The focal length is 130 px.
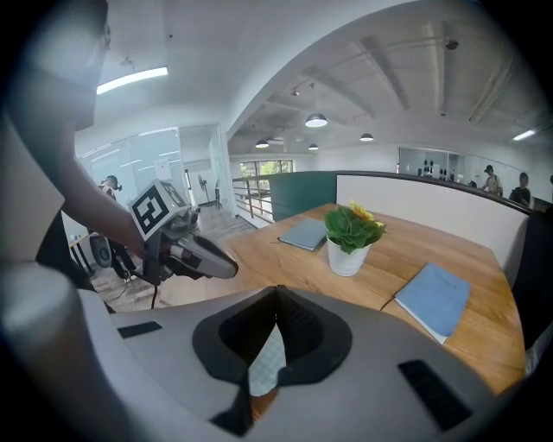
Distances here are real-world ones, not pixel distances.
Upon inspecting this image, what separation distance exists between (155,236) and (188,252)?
0.05 metres

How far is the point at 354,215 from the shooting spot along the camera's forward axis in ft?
0.92

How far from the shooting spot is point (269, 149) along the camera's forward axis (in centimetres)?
466.2

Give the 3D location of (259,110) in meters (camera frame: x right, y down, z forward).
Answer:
(-0.504, -3.144, 3.031)

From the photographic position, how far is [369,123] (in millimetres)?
3400

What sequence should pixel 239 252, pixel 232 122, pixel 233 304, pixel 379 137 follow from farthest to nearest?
pixel 379 137 → pixel 232 122 → pixel 239 252 → pixel 233 304

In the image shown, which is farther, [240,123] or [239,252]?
[240,123]

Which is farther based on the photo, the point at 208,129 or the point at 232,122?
the point at 208,129

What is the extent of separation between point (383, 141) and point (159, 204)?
598.5 centimetres

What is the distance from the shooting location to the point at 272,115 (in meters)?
3.37

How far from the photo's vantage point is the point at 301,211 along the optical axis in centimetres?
112.8

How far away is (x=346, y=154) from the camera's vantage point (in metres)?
4.64

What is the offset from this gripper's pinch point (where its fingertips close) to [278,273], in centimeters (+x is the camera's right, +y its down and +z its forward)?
(1.0, 8.9, 23.3)

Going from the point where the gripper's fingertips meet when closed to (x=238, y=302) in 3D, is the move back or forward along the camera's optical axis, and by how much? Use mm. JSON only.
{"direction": "back", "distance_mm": 30}

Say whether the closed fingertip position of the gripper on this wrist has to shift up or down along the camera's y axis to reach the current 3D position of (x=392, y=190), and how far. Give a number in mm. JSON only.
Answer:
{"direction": "up", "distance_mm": 211}

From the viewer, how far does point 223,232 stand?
2.48 m

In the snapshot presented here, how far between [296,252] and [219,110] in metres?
3.45

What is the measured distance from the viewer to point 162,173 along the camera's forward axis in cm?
212.7

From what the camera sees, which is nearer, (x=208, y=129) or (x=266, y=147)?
(x=208, y=129)

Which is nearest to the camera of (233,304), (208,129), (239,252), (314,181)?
(233,304)

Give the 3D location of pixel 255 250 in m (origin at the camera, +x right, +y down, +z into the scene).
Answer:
(-0.078, 0.107, 0.453)

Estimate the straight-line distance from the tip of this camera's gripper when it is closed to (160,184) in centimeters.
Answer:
19.6

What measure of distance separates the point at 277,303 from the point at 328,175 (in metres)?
0.94

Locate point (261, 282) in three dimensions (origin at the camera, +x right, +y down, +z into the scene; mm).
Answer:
(-41, 158, 312)

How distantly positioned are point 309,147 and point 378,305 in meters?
5.91

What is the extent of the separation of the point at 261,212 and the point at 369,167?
4599 millimetres

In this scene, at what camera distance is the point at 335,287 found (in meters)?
0.27
